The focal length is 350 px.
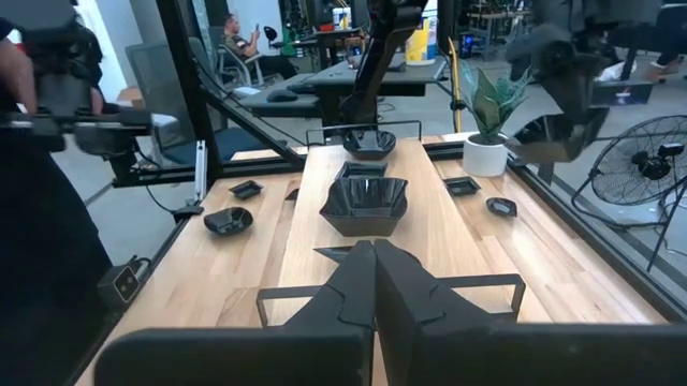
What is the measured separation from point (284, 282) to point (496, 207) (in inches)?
18.92

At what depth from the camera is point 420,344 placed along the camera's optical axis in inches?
2.48

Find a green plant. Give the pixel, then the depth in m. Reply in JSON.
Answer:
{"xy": [485, 153], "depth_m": 0.759}

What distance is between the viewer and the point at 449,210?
1.342 ft

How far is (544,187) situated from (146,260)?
30.18 inches

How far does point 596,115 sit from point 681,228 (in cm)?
212.1

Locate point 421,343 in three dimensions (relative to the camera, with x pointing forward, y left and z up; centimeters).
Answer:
(6.2, -1.4, -2.7)

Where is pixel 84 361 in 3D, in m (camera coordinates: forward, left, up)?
(0.443, 0.330, -0.213)

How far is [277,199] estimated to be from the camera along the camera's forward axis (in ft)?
2.54

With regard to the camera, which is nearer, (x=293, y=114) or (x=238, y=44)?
(x=293, y=114)

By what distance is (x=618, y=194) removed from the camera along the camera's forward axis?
1896mm

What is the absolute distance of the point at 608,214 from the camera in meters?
1.99

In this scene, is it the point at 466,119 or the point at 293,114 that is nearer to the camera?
the point at 293,114

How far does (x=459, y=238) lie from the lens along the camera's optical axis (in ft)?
1.18

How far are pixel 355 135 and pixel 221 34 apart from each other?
4890 millimetres

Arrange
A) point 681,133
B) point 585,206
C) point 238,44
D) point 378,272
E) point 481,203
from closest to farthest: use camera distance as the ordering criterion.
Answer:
point 378,272
point 481,203
point 681,133
point 585,206
point 238,44

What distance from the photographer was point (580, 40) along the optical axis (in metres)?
0.39

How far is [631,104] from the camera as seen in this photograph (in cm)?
355.6
